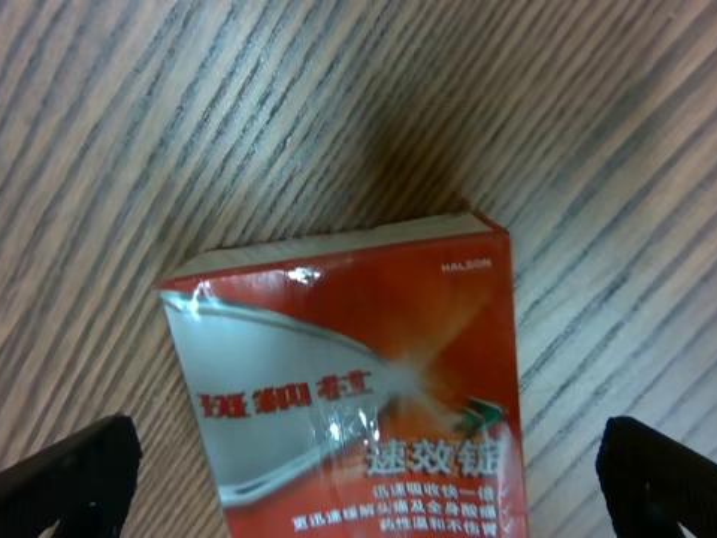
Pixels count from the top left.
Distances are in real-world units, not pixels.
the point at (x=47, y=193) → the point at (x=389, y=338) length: 9.1 cm
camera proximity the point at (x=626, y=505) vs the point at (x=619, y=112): the point at (x=626, y=505)
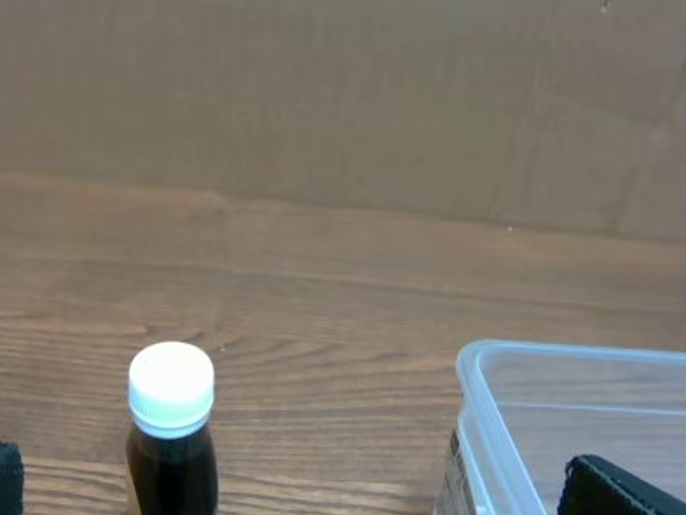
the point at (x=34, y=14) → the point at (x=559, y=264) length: 56.0 cm
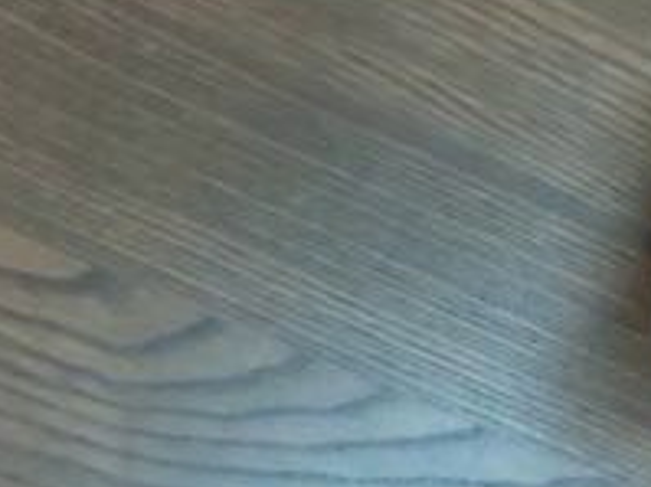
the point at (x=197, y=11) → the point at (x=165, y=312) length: 10.5 cm
